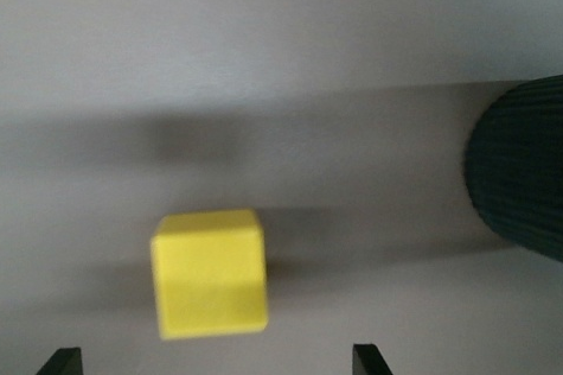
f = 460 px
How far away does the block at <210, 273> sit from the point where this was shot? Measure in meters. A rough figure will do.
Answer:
0.21 meters
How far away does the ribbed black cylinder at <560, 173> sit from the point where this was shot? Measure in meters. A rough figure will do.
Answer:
0.19 meters
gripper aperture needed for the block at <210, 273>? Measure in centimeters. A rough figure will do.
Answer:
5 centimeters
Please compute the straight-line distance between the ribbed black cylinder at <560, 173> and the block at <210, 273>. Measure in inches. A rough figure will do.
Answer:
6 inches
